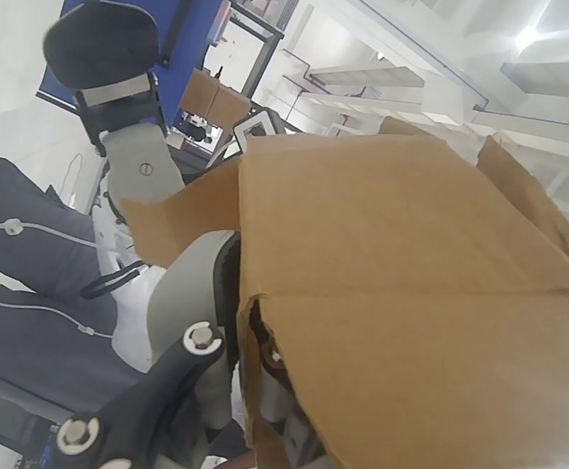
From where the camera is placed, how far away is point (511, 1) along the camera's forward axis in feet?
20.277

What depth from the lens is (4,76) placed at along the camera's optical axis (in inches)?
14.56

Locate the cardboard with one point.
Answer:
[410, 289]

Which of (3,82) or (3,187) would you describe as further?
(3,187)

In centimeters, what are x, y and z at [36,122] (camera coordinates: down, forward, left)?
(-70.6, 198.1, 153.9)

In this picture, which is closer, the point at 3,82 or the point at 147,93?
the point at 147,93

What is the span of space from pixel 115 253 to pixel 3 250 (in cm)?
37.2

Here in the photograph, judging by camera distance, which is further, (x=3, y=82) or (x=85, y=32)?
(x=3, y=82)

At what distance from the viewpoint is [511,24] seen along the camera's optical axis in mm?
6382

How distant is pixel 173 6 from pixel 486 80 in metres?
8.776

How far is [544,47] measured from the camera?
238.92 inches

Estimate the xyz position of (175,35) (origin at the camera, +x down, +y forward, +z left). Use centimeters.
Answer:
(-35.0, 59.9, 19.1)

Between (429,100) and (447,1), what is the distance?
185.5cm

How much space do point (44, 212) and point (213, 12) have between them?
1.565 ft

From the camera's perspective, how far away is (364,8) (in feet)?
21.821

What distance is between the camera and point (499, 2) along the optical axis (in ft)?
21.010

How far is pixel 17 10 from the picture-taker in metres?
0.343

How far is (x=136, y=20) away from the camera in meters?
0.170
